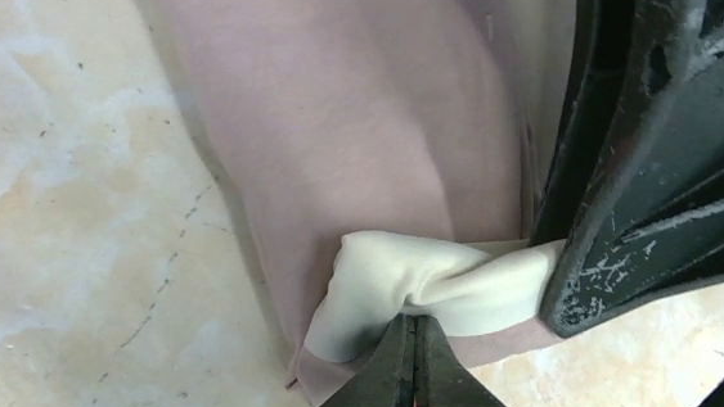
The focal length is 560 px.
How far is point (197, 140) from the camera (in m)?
0.142
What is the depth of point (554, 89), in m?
0.178
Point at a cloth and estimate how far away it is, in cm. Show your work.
Position in the image: (347, 50)
Edges: (231, 176), (521, 107)
Size in pixels = sqrt((521 - 231)**2 + (176 - 107)**2) = 298 px
Actual size ~ 8.7 cm
Distance = focal length * actual size / size in pixels = 560 * 8.7 / 298 = 16.3 cm
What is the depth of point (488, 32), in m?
0.166
